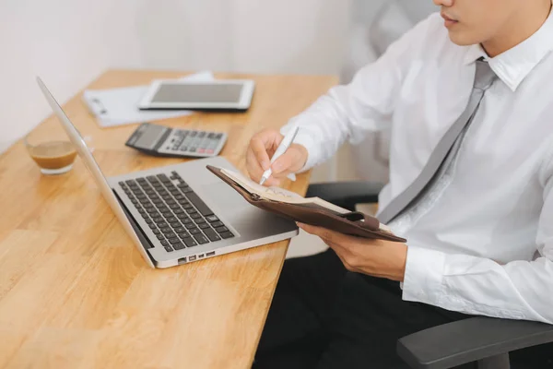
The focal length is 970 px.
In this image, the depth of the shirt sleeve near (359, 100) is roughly 1.5 m.
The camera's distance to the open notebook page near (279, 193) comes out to 1.3 m.
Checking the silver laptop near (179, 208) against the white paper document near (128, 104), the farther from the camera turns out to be the white paper document.
